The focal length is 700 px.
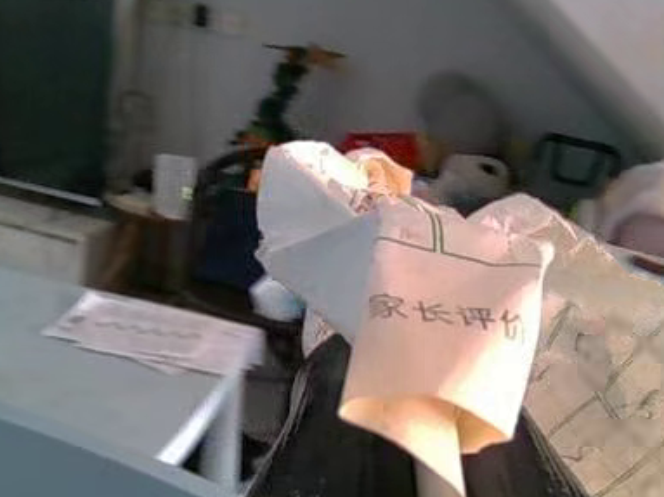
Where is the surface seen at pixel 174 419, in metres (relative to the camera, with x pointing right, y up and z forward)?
(-0.218, -0.237, 0.952)

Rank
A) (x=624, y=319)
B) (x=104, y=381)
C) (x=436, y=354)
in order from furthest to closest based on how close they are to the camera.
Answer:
(x=104, y=381) → (x=624, y=319) → (x=436, y=354)

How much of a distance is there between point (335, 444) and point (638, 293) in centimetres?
7.8

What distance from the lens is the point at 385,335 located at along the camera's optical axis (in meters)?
0.066

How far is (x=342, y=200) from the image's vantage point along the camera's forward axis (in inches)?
3.53

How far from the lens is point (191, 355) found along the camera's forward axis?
1.131 meters

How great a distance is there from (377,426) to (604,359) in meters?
0.065

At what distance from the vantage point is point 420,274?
0.070 meters

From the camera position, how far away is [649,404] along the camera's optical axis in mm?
112

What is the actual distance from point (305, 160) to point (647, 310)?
0.064 metres

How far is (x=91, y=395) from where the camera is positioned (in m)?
0.969

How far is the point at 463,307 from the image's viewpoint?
0.221ft

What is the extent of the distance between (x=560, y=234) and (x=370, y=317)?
2.69 inches

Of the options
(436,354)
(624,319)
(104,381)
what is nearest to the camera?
(436,354)

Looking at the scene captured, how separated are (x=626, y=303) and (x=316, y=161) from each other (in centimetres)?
5.9

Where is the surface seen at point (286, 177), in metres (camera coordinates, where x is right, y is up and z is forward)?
(-0.006, 0.009, 0.096)

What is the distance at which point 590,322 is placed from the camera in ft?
0.381

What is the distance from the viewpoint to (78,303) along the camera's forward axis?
1.238 m

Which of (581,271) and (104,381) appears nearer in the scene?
(581,271)

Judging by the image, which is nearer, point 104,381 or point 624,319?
point 624,319

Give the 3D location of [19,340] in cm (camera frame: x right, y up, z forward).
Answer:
(-48.4, -14.3, 107.8)

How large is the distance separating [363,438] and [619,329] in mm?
70
